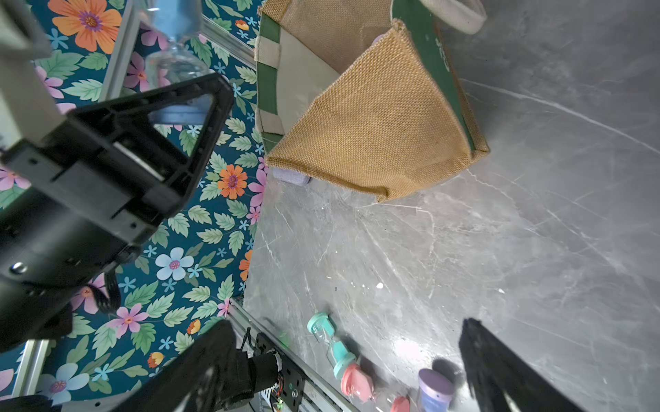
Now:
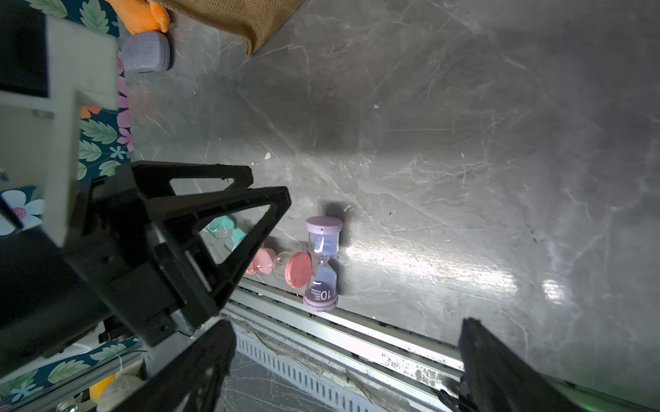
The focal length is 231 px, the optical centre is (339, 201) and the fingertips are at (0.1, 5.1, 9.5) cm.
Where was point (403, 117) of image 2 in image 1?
[531, 313]
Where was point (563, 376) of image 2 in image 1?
out of view
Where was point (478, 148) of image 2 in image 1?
[625, 382]
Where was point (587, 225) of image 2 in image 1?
out of view
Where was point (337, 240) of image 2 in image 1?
[447, 407]
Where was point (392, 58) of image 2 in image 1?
[522, 256]
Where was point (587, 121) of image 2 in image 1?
out of view
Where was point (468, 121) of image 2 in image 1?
[611, 348]
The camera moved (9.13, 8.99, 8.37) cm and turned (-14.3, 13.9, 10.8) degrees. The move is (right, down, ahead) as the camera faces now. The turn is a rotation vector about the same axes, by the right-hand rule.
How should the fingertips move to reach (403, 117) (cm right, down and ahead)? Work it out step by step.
Match in image 1: (531, 313)
Lens distortion: small, but non-square pixels can throw off triangulation
Depth by eye ≈ 23.9 cm
Right of the camera ≈ 6.6 cm
Down from the camera ≈ -8.1 cm
From the fingertips = (right, down, depth) − fingertips = (6.6, -8.1, 23.9) − (0.1, 5.1, 9.5) = (6.5, -13.2, 14.4) cm
Between the fingers? no
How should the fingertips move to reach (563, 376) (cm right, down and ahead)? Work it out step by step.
Match in image 1: out of view, so can't triangulate
Depth by eye ≈ 19.3 cm
Right of the camera ≈ 18.8 cm
Down from the camera ≈ 13.8 cm
From the fingertips = (right, down, depth) − fingertips = (18.8, 13.8, 19.3) − (0.1, 5.1, 9.5) = (18.7, 8.7, 9.8) cm
Between the fingers? no
